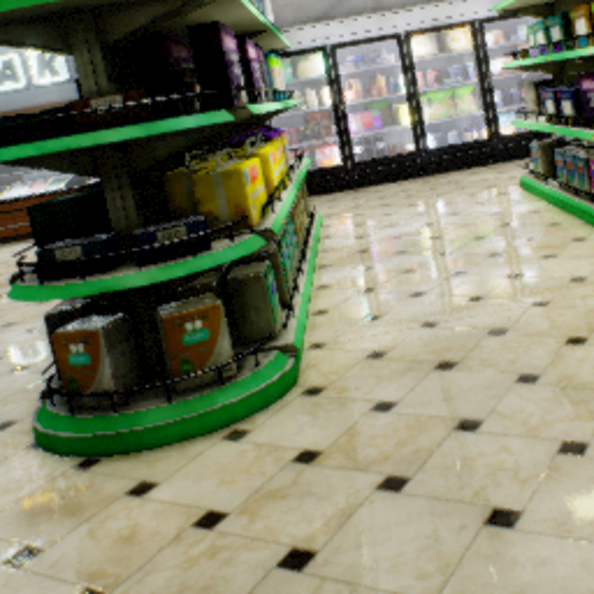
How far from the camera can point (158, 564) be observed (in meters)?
2.52

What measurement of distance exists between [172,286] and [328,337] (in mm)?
1033

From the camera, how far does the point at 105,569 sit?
2.57 m

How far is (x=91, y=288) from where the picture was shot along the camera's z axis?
323 centimetres

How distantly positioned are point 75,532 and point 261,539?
0.73 meters

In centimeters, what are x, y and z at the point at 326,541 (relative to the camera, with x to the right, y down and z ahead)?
(11, 72, 241)

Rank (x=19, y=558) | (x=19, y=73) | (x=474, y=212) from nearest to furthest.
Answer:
(x=19, y=558) < (x=474, y=212) < (x=19, y=73)

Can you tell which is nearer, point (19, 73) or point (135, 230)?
point (135, 230)

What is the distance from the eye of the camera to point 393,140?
10.5 metres

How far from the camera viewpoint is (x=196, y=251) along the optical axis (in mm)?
3302

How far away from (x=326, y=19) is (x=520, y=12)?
397 cm

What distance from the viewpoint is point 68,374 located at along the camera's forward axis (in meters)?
3.53

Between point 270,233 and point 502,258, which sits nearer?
point 270,233

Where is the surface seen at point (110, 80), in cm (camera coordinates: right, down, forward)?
(-83, -100, 339)

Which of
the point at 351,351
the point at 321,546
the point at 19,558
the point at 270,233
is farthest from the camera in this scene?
the point at 351,351

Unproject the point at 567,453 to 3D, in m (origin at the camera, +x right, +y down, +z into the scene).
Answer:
(0.93, 0.52, 2.53)

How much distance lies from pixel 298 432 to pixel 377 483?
1.96 feet

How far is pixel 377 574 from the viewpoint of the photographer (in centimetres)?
220

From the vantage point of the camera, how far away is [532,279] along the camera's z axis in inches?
176

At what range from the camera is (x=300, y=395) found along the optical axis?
3.55 metres

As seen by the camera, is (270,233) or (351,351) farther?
(351,351)

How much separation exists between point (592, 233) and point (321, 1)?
260 inches

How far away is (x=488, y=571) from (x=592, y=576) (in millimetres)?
273
